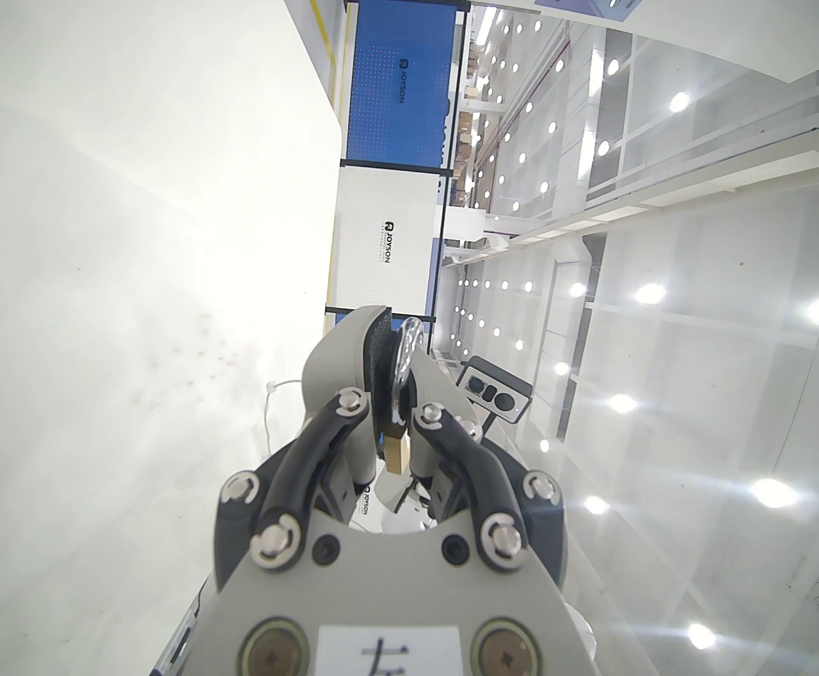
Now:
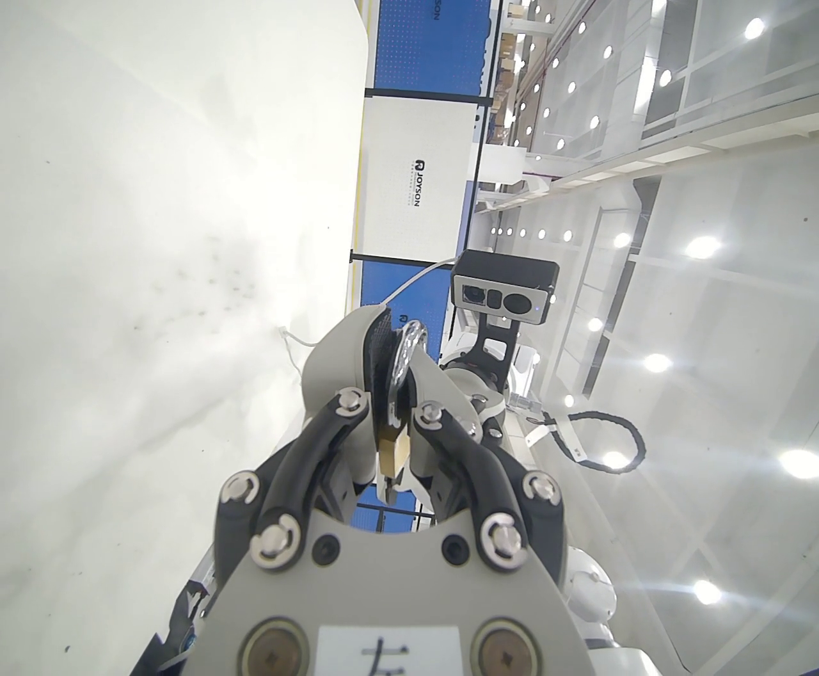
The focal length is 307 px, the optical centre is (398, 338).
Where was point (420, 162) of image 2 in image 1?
[389, 224]
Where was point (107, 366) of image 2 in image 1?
[107, 438]
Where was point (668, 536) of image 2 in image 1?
[656, 580]
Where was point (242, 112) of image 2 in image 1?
[235, 209]
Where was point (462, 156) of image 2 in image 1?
[428, 217]
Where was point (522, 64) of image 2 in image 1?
[478, 138]
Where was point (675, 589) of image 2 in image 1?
[669, 634]
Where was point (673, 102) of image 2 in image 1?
[612, 168]
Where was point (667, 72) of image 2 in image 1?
[605, 142]
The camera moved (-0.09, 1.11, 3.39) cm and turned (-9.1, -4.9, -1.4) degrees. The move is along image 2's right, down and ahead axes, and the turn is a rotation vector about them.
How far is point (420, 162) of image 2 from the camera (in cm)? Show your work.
In image 1: (389, 224)
Lens distortion: small
Corrected for the turn = (389, 224) rotated by (9.1, 4.9, 1.4) degrees = (419, 164)
Parallax in y = 164 − 162 = 2 px, too small to triangulate
Depth by eye ≈ 272.1 cm
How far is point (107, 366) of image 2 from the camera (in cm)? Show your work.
In image 1: (107, 438)
Lens distortion: too large to triangulate
Depth by eye ≈ 15.3 cm
